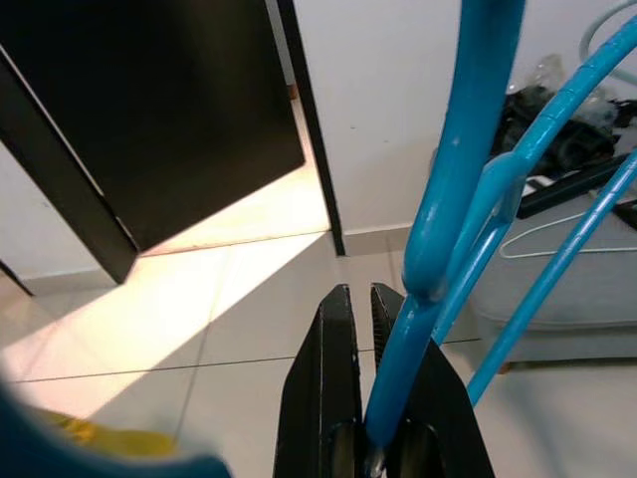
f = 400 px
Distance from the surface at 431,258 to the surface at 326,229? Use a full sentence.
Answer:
The 3D distance between the surface at 326,229 and the surface at 431,258 comes to 51.3in.
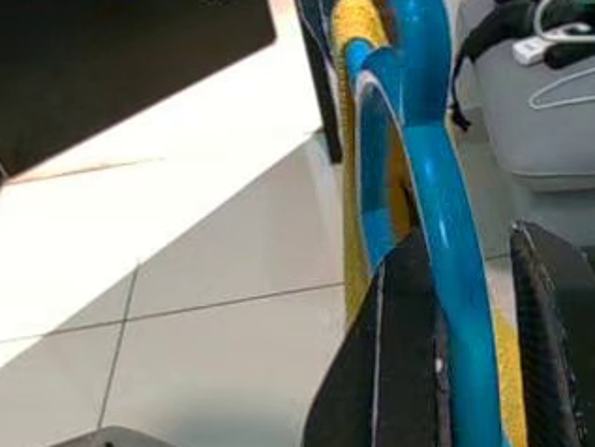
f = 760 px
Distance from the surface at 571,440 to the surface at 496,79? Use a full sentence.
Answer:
The 3D distance between the surface at 496,79 and the surface at 571,440 comes to 41.5in.
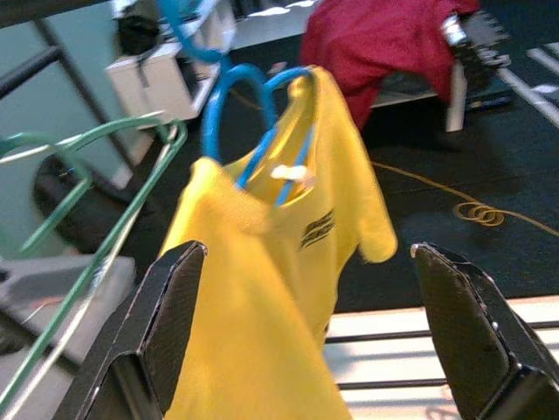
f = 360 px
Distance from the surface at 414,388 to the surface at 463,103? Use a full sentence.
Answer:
The 3D distance between the surface at 463,103 and the surface at 414,388 comes to 42.1in.
